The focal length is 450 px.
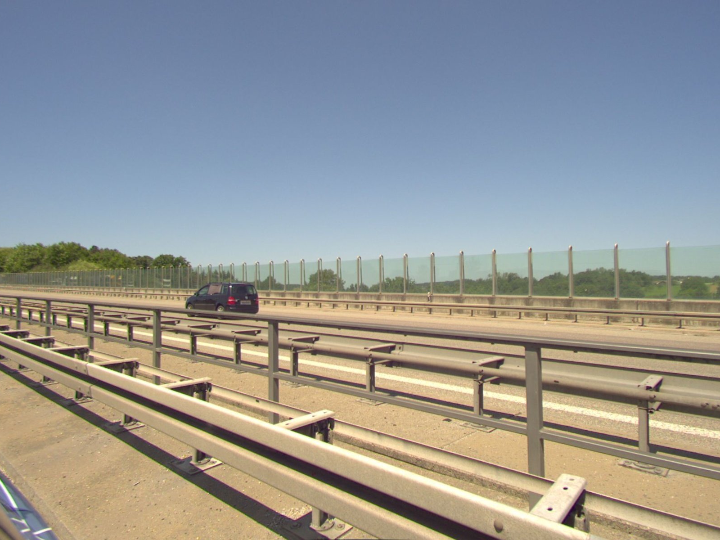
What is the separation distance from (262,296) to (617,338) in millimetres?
12721

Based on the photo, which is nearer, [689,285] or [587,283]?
[689,285]

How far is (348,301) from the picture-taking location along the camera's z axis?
2988cm

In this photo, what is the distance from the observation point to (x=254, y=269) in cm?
3901

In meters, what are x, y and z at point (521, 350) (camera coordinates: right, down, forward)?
(3.93, 1.89, 10.89)

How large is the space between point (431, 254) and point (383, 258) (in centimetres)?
404

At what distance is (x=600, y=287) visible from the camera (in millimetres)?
21161

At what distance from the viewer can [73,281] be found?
72626mm

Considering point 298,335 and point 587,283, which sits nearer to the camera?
point 298,335

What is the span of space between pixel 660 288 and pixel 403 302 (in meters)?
12.9

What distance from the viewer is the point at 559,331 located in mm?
16636

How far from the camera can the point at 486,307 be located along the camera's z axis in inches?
922

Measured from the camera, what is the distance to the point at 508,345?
38.2 feet

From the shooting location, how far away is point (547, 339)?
13458mm

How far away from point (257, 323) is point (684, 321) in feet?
57.7

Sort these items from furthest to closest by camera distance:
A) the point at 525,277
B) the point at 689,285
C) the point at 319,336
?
1. the point at 525,277
2. the point at 689,285
3. the point at 319,336

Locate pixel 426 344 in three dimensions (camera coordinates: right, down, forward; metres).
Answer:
(1.72, 1.88, 11.56)

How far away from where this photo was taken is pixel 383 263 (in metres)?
30.1

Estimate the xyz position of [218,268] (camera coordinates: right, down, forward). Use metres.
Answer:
(-13.58, -0.11, 43.01)

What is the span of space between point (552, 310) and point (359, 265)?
1381cm

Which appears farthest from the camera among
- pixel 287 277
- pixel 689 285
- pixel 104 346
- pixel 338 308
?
pixel 287 277

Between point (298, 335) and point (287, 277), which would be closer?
point (298, 335)

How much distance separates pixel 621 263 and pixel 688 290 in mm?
2730
